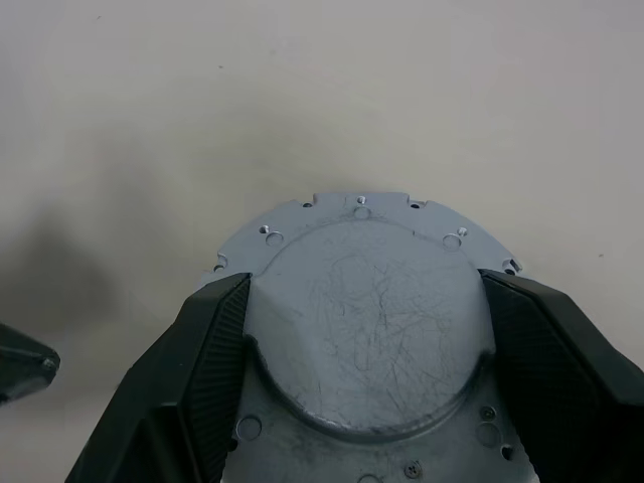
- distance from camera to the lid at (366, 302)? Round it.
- It's roughly 9 cm from the lens.
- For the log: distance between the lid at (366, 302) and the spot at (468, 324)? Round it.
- Roughly 2 cm in a straight line.
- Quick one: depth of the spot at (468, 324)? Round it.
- 9 cm or so.
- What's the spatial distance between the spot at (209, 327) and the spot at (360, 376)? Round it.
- Best guess: 3 cm.
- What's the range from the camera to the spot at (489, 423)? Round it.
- The depth is 8 cm.
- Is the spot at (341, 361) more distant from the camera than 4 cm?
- yes
